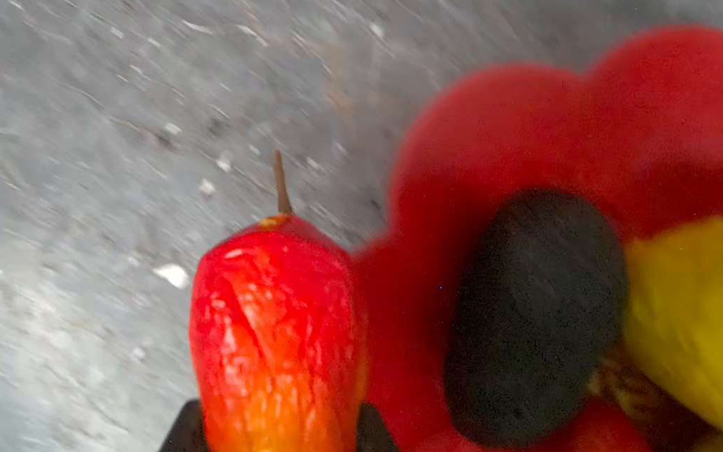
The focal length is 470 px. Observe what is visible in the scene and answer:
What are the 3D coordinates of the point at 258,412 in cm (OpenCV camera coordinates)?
(-1.5, 2.5, 7.1)

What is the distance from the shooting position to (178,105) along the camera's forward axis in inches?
8.09

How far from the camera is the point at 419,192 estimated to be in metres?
0.17

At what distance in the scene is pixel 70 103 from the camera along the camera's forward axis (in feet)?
0.65

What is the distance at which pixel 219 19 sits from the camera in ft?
0.69

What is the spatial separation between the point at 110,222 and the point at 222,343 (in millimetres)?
158

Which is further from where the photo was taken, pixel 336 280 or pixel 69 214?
pixel 69 214

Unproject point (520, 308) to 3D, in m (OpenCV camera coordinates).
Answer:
(0.051, 0.024, 0.175)

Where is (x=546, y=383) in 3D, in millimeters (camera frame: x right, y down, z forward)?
(57, 45, 172)

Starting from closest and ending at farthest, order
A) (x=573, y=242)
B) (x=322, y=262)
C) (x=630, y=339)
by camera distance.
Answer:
1. (x=322, y=262)
2. (x=573, y=242)
3. (x=630, y=339)

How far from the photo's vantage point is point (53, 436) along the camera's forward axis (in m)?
0.20

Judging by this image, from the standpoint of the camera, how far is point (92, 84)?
0.657 ft

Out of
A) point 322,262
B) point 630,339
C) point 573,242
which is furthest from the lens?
point 630,339

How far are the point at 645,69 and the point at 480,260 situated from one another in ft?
0.30

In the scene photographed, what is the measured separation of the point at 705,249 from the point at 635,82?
59 mm

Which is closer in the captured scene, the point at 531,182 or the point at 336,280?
the point at 336,280

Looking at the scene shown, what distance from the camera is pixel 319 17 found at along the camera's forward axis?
0.22 metres

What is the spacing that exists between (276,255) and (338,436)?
2.6 cm

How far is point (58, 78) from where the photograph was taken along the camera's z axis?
19.8cm

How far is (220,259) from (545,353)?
13.0 cm

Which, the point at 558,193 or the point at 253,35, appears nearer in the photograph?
the point at 558,193

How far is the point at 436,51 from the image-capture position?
8.78 inches
